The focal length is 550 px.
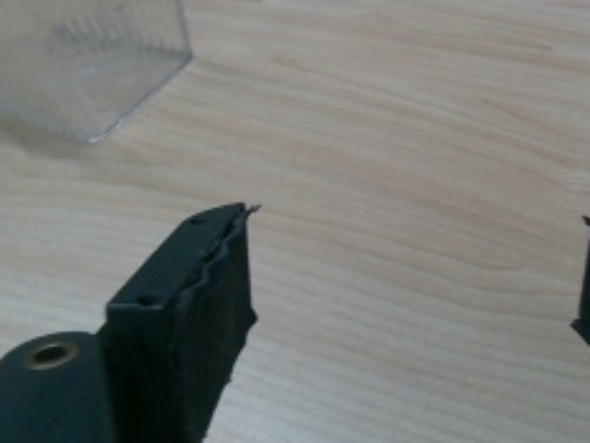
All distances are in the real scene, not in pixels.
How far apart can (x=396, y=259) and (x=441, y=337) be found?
36 millimetres

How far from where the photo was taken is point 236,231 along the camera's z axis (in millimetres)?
93

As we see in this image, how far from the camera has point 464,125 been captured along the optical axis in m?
0.253

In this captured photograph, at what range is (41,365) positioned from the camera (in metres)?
0.070

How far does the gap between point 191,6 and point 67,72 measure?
130mm

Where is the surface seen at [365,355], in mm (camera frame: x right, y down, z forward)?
(25, 46, 187)

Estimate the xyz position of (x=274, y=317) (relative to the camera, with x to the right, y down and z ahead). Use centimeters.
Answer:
(-0.6, 3.4, 20.1)

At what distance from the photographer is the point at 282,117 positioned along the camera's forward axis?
0.884ft

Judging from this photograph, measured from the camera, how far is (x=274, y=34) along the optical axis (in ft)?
1.042

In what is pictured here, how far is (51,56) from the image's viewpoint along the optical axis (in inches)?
9.20

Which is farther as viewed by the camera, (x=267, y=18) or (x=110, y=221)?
(x=267, y=18)

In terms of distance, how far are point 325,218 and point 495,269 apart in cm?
7.1

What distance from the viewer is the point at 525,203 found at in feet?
0.719

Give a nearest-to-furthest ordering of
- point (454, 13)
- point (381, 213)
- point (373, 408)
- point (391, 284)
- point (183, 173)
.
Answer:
point (373, 408) < point (391, 284) < point (381, 213) < point (183, 173) < point (454, 13)

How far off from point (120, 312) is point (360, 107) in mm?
217

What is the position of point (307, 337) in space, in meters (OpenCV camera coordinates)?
(0.005, 0.041, 0.194)

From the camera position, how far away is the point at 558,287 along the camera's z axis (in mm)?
193

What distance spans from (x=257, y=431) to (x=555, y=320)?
0.108 meters

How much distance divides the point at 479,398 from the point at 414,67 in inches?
7.08

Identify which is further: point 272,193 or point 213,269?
point 272,193

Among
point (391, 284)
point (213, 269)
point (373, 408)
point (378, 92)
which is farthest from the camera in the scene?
point (378, 92)

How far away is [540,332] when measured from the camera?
0.600 ft
